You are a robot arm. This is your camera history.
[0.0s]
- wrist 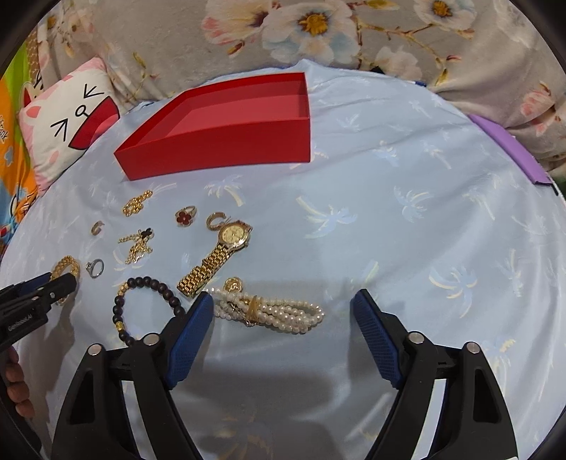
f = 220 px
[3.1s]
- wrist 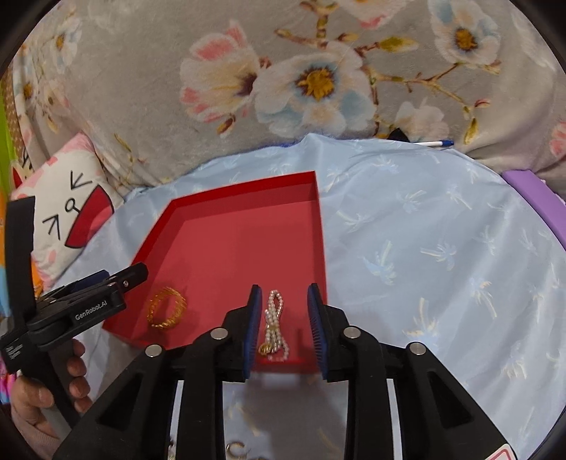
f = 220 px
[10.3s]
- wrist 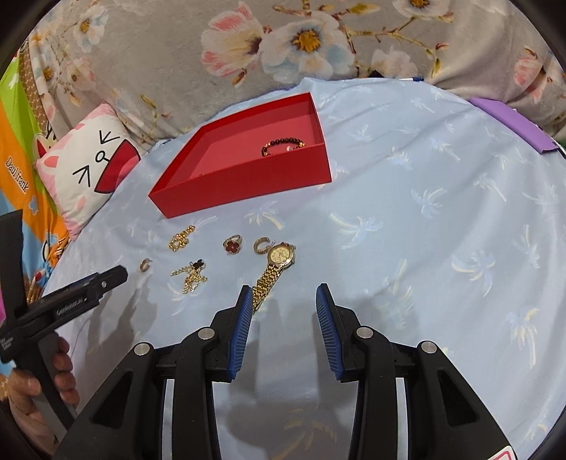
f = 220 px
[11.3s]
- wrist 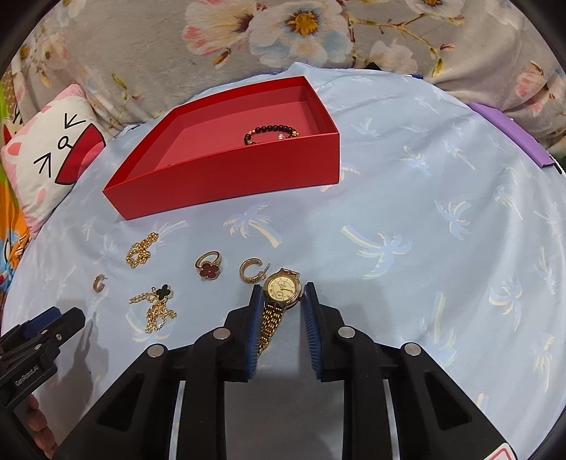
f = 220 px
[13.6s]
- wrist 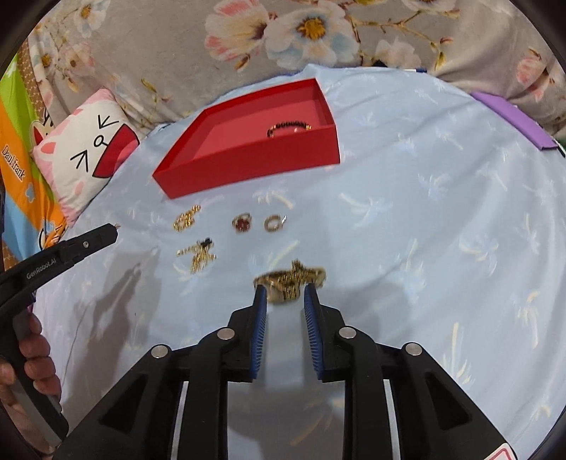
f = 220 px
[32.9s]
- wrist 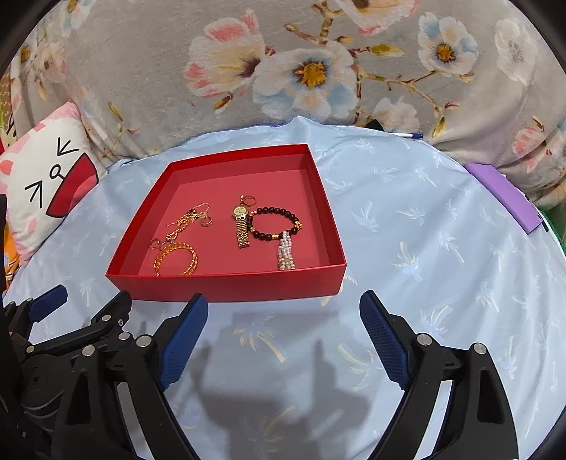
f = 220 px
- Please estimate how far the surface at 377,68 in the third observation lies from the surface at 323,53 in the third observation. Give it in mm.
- Straight-line distance, the surface at 377,68 in the third observation to the surface at 323,53 in the third observation: 142 millimetres.
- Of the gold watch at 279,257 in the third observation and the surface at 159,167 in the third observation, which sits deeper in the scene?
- Of the two, the gold watch at 279,257 in the third observation and the surface at 159,167 in the third observation, the farther is the surface at 159,167 in the third observation.
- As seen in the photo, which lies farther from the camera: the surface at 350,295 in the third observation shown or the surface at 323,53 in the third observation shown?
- Ranking the surface at 350,295 in the third observation shown and the surface at 323,53 in the third observation shown by depth, the farther comes out as the surface at 323,53 in the third observation shown.
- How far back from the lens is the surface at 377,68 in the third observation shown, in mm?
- Measured from the camera, the surface at 377,68 in the third observation shown is 390 millimetres away.
